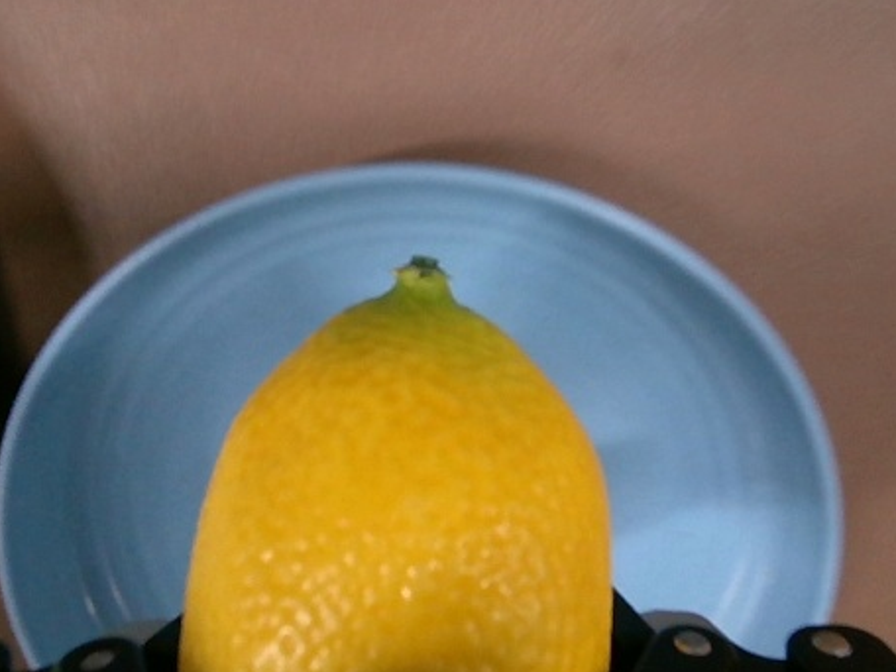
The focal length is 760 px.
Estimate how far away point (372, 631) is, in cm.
8.5
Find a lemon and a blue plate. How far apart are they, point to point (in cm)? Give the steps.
Lemon: at (399, 570), depth ≈ 8.7 cm
Blue plate: at (688, 392), depth ≈ 17.8 cm
Offset across the image ≈ 5.9 cm
Depth offset = 17.8 - 8.7 = 9.1 cm
Straight-line distance = √(offset across the image² + depth offset²) = √(5.9² + 9.1²) = 10.8 cm
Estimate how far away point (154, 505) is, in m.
0.189
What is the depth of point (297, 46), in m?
0.170
